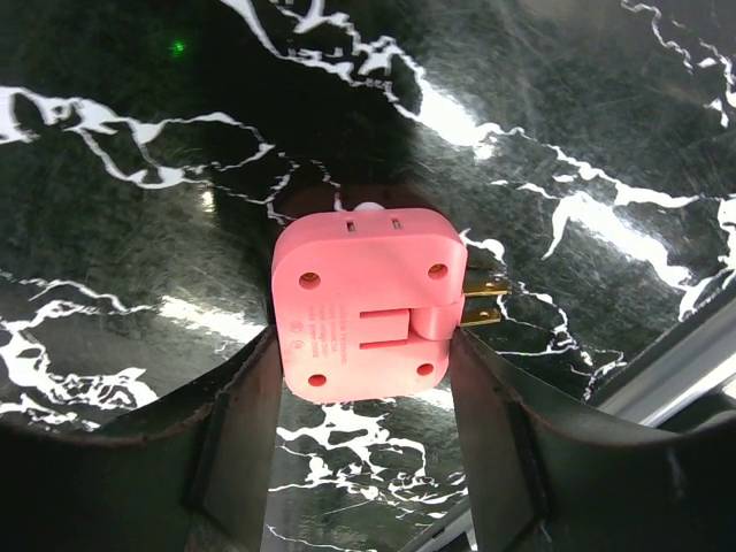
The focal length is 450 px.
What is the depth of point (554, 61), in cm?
11.4
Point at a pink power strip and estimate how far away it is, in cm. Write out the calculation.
Position in the image: (369, 299)
Edges: (275, 309), (463, 301)
Size in the image = sqrt((463 - 275)^2 + (309 - 301)^2) = 188 px
Actual size ≈ 5.5 cm
Depth = focal length * actual size / size in the image = 450 * 5.5 / 188 = 13.2 cm
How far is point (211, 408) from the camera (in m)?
0.084
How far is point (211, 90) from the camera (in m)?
0.108
